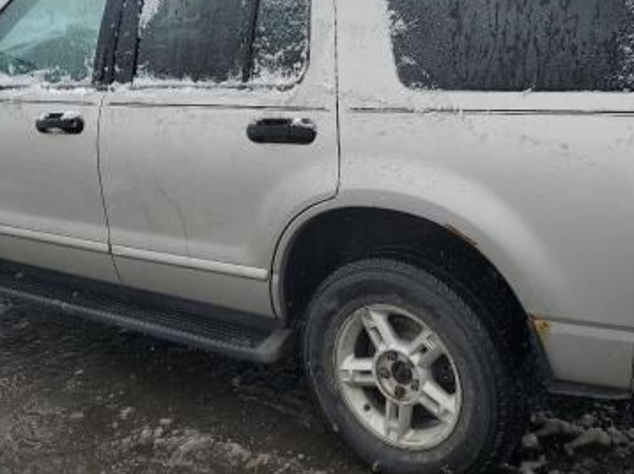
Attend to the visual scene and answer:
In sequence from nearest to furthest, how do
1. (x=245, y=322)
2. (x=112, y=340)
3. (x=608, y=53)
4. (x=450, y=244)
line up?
1. (x=608, y=53)
2. (x=450, y=244)
3. (x=245, y=322)
4. (x=112, y=340)

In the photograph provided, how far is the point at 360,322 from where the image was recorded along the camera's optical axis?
9.32 ft

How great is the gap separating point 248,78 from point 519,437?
58.9 inches

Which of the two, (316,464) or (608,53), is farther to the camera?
(316,464)

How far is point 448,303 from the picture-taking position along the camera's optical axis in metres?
2.55

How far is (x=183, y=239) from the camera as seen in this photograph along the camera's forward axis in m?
3.18

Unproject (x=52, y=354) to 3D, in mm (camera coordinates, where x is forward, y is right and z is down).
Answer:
(4090, -1257, 555)

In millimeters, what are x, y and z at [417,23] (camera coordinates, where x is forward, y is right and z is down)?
(2523, 307, -654)

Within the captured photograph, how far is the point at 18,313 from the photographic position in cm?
467

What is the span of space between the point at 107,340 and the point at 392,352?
6.33 ft

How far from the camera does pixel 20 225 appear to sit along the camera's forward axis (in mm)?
3793

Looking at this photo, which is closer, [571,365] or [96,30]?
[571,365]

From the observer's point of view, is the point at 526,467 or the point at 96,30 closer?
the point at 526,467

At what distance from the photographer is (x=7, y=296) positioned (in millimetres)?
3895

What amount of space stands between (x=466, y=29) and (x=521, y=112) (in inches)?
12.8

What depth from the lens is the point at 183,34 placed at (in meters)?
3.13

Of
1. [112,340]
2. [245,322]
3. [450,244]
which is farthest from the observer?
[112,340]

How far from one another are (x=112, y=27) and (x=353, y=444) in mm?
1868

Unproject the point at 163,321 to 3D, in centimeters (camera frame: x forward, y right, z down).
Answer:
(336, -60, 33)

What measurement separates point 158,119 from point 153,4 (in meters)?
0.49

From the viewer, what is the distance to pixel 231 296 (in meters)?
3.14

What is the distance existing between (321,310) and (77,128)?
1.30 m

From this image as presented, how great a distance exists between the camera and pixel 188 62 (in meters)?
3.09
